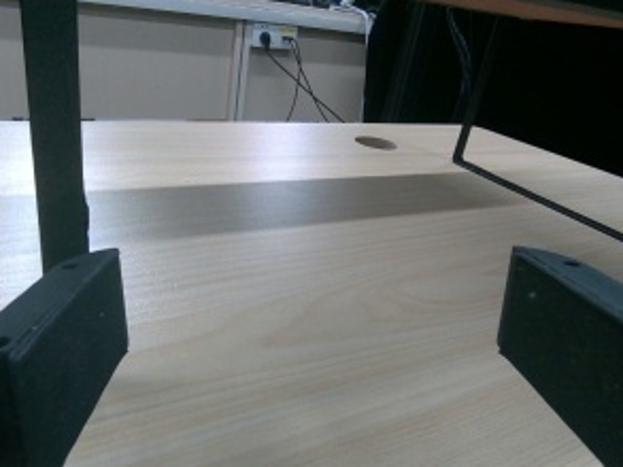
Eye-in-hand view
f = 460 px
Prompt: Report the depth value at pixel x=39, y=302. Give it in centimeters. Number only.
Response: 7.0

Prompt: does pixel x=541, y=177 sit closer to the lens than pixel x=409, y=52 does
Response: Yes

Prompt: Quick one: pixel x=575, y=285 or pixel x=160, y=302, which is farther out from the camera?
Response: pixel x=160, y=302

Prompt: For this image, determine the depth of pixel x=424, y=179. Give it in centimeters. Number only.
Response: 50.2

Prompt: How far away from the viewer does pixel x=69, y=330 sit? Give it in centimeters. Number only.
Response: 7.1

